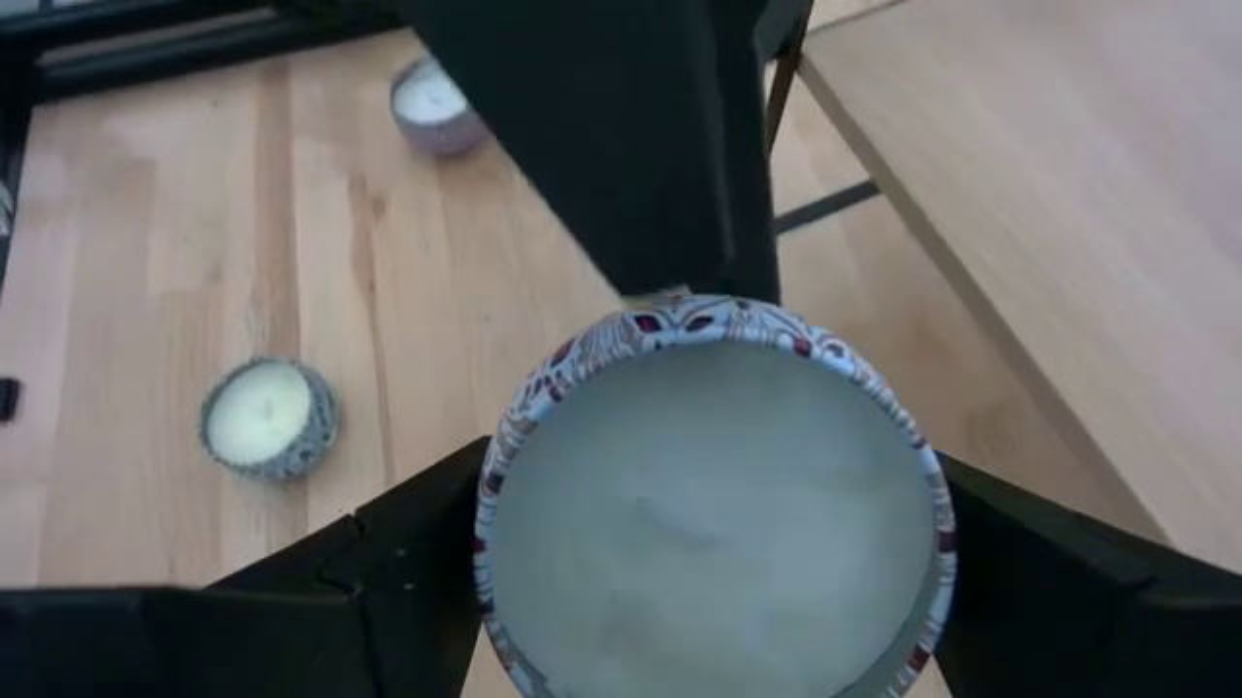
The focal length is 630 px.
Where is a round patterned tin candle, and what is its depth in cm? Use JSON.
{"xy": [713, 522], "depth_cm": 7.7}
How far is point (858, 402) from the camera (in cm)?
7.4
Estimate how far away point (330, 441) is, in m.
0.332
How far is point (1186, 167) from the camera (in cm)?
21.3
